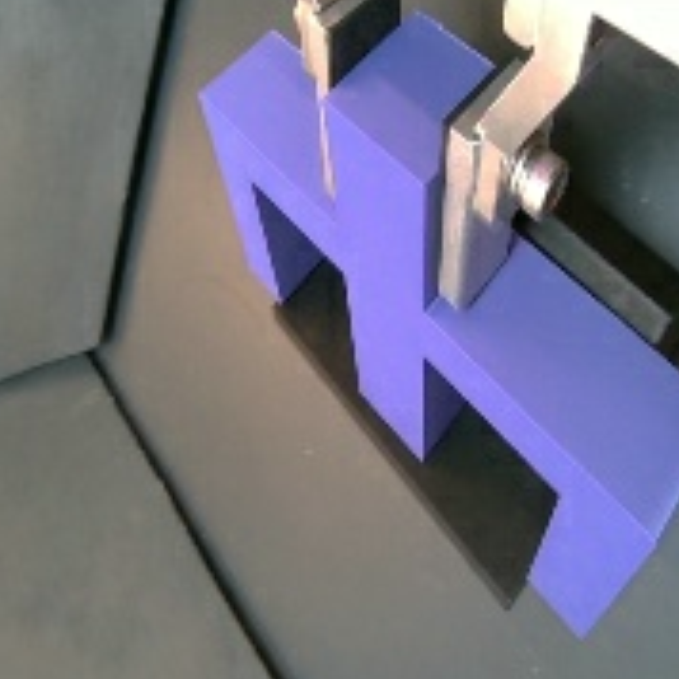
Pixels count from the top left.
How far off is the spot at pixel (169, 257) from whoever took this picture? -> About 0.341 m
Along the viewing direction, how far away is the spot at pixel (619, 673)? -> About 0.196 m
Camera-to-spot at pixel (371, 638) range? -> About 0.269 m
